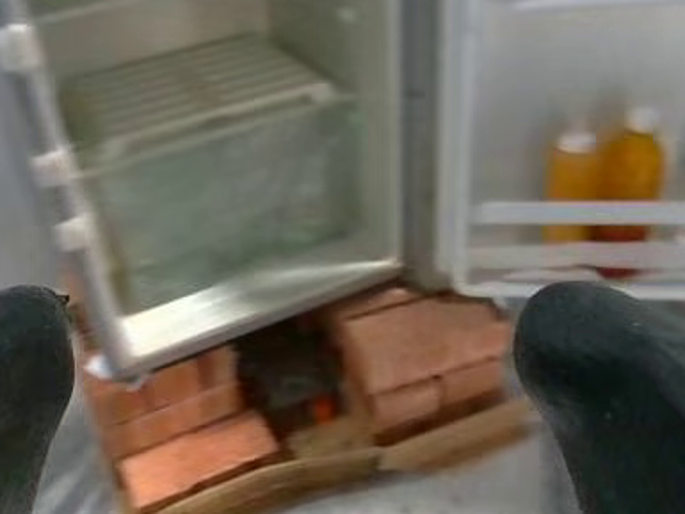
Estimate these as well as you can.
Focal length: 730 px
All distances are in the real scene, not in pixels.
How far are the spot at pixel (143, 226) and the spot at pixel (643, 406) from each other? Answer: 86cm.
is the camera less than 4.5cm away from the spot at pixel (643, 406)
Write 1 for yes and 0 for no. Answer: 0
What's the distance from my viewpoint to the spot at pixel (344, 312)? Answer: 100cm.
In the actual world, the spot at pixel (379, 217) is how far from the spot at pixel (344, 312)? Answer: 14cm.
